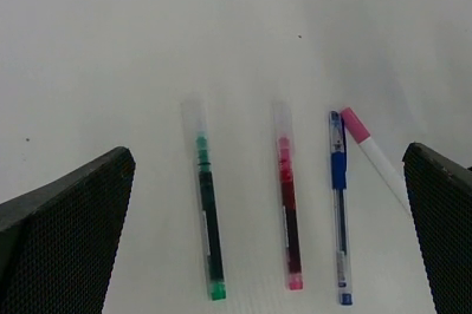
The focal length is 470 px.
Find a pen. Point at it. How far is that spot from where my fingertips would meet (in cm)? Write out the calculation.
Where the fingertips would meet: at (265, 155), depth ~ 14.9 cm
Pen: at (338, 157), depth ~ 37.4 cm
Ahead = object depth - fingertip depth = 37.4 - 14.9 = 22.5 cm
Right of the fingertips ~ 5.6 cm
Down from the fingertips ~ 2.9 cm
Straight-line distance = sqrt(ahead**2 + right**2 + down**2) = sqrt(22.5**2 + 5.6**2 + 2.9**2) = 23.4 cm
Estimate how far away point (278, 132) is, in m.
0.37
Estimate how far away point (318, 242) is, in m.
0.35
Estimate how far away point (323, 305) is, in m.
0.33
